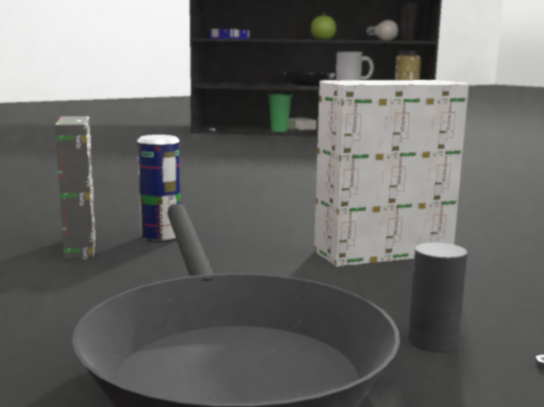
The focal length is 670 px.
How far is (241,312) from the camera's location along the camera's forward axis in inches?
23.85

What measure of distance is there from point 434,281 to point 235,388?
187 millimetres

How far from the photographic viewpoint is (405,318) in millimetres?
638

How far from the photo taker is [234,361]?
53.3 centimetres

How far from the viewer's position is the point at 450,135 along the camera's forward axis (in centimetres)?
80.4

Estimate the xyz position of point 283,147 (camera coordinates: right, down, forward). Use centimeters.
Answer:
(3.0, -14.7, 176.2)

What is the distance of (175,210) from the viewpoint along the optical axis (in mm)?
745

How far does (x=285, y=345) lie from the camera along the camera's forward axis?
0.564m

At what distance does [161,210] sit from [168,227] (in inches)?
1.03

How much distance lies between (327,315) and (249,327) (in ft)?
0.236

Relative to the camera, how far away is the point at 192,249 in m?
0.660

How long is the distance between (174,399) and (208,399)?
86mm

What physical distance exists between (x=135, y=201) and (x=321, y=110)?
0.431m

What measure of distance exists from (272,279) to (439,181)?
0.299 metres

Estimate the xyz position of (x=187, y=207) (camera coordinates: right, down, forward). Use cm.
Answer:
(-13.5, 0.6, 107.5)

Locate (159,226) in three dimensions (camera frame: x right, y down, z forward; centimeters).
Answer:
(-14.5, 2.9, 86.7)

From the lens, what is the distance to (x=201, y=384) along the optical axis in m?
0.494

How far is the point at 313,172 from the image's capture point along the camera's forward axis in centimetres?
140.1
